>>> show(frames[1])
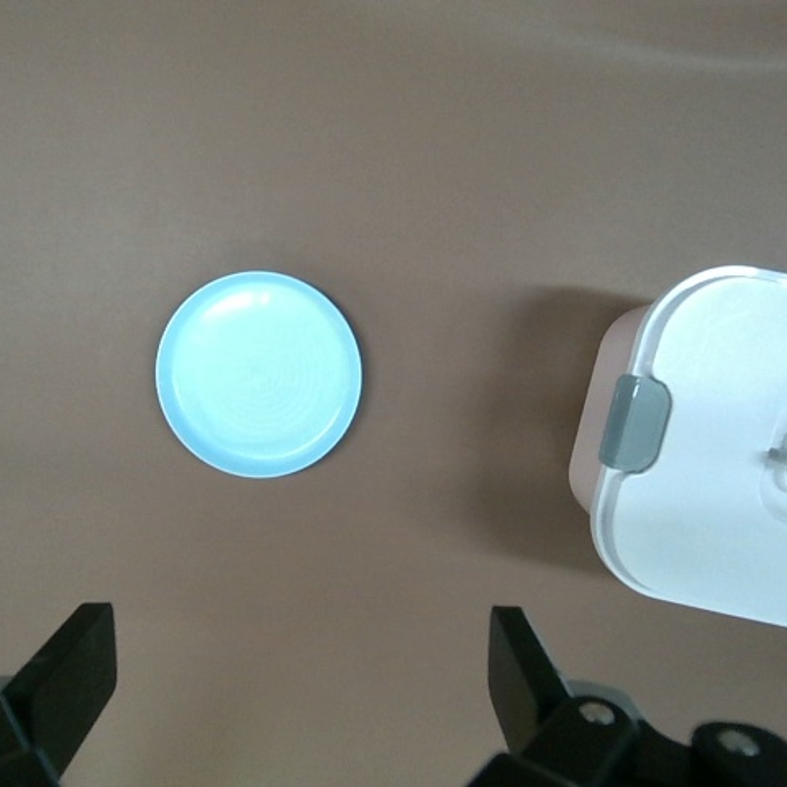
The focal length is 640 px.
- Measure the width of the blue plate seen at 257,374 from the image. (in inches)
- Close to 7.3 inches.
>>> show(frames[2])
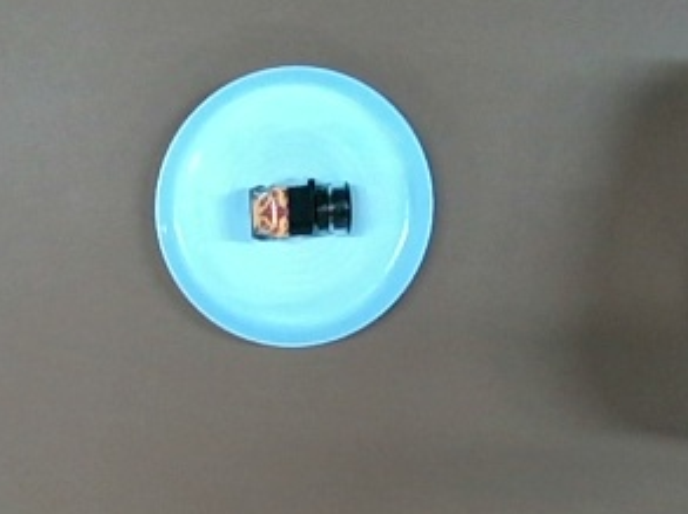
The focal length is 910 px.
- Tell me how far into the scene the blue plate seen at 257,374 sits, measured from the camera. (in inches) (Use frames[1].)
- 22.8 inches or so.
